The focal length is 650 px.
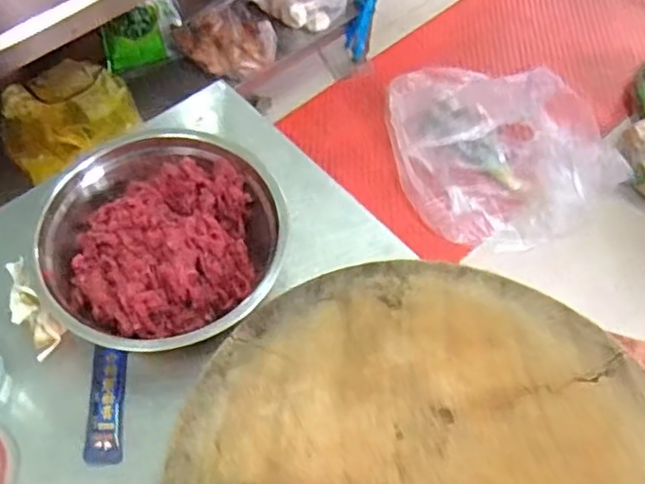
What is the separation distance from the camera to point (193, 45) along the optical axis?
1.528 metres

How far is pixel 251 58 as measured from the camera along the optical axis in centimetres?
153.4

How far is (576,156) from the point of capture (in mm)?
1503

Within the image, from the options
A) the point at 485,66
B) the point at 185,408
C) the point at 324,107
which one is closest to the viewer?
the point at 185,408

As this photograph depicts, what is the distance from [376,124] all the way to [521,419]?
1.284 metres

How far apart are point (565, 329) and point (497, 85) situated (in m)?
1.039

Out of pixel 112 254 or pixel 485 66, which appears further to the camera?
pixel 485 66

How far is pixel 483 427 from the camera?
0.508m

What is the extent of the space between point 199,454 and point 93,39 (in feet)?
4.362

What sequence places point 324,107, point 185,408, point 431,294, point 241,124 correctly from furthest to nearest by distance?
point 324,107
point 241,124
point 431,294
point 185,408

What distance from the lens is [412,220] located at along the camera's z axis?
1593 millimetres

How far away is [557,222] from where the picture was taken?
153.3cm

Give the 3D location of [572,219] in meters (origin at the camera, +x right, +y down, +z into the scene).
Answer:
(0.554, -0.051, 1.520)

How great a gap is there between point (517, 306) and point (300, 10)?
1.277 meters

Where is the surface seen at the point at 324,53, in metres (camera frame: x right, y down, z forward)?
(0.003, -0.533, 1.853)

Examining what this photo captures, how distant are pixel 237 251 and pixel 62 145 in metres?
0.969

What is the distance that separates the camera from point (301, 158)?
67.2 cm

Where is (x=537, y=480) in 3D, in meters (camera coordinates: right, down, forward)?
(0.154, 0.172, 0.489)

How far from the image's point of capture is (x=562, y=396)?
522 millimetres

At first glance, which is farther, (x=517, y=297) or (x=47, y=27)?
(x=47, y=27)

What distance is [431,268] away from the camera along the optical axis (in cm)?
55.9

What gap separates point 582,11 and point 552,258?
2.894ft
